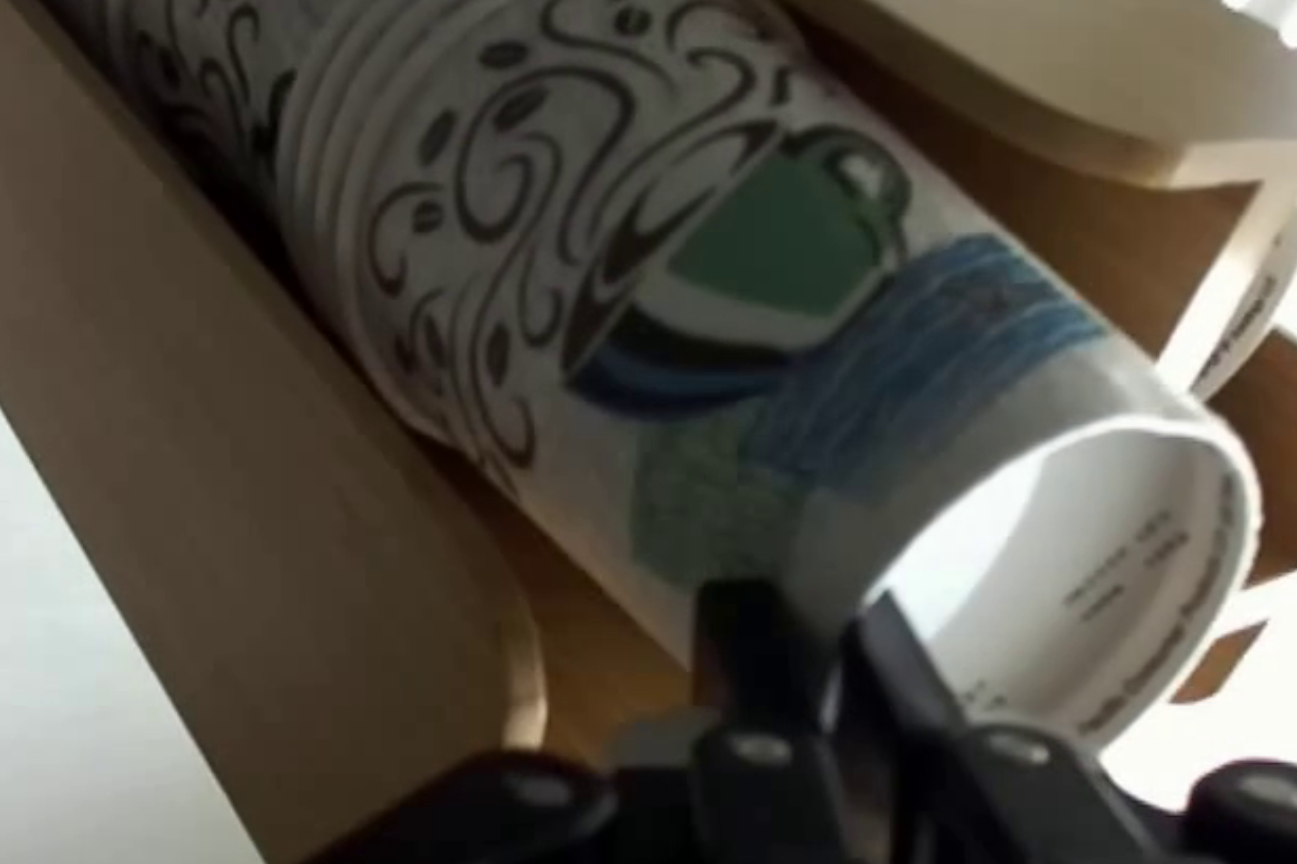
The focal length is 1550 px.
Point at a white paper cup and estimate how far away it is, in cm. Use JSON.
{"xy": [740, 347], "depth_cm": 18.1}
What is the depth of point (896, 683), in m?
0.143
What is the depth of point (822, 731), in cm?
14.5
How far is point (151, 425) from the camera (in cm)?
28.2
